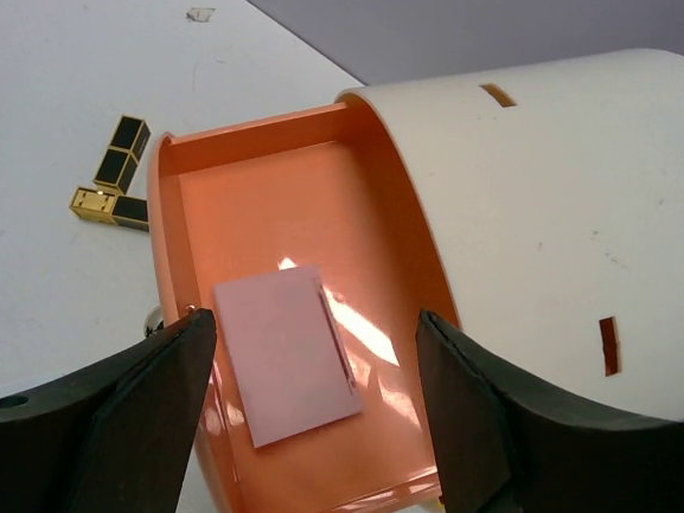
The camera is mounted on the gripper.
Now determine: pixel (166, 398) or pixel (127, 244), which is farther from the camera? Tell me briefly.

As for pixel (166, 398) and pixel (127, 244), the farther away is pixel (127, 244).

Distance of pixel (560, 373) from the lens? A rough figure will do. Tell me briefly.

Relative to the camera, pixel (560, 373) sits at a depth of 17 cm.

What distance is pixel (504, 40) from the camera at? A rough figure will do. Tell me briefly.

Pixel (504, 40) appears at a camera distance of 36 cm.

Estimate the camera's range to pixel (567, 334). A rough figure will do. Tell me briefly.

Pixel (567, 334) has a depth from the camera of 17 cm.

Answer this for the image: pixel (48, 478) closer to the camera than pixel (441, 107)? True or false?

true

